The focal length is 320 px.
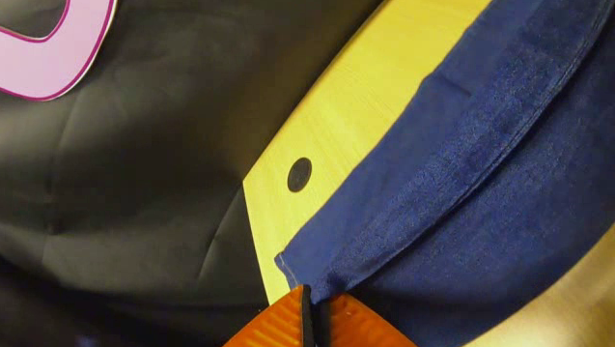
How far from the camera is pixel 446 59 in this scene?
291 millimetres

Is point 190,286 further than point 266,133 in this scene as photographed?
Yes

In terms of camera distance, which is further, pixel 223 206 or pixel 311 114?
pixel 223 206

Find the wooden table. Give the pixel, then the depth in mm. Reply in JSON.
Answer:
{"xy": [370, 89], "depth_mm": 400}

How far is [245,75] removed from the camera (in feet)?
1.532

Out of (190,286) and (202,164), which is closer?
(202,164)

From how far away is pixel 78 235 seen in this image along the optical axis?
521mm

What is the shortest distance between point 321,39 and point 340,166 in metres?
0.251

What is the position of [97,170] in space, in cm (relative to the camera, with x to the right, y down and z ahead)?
(-38.8, -0.2, 47.5)

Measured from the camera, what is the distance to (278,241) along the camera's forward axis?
0.446 meters

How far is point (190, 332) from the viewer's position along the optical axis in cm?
60.8

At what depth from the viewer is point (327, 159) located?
1.381 feet

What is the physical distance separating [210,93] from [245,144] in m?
0.140

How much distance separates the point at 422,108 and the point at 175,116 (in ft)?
1.253

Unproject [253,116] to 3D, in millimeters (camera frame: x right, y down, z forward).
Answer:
(-96, -114, 532)

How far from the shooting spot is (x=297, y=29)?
1.428ft

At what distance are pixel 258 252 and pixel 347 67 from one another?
36.9cm

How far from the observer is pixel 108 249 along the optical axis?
0.569 metres
